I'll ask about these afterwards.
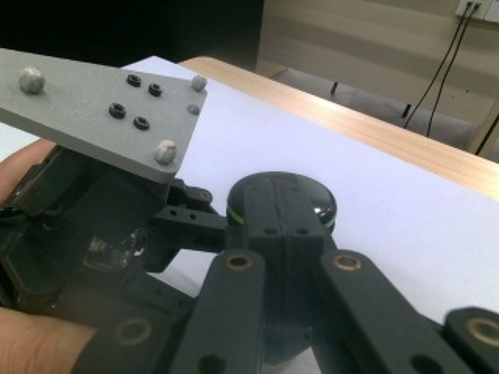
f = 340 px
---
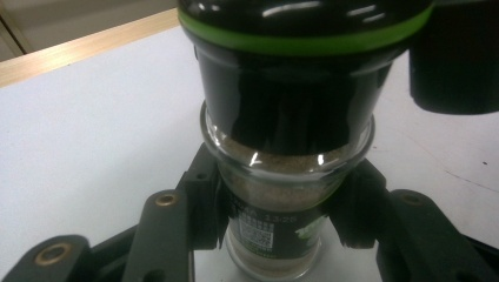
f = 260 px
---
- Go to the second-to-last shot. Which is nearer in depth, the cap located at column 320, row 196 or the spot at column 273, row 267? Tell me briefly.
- The spot at column 273, row 267, it seems.
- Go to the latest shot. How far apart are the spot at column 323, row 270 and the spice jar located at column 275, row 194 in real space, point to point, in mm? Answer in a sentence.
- They're about 77 mm apart.
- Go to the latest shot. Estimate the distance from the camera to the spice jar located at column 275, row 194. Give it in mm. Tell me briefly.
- Close to 55 mm.
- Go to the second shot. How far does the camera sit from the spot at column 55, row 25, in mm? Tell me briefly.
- About 1149 mm from the camera.
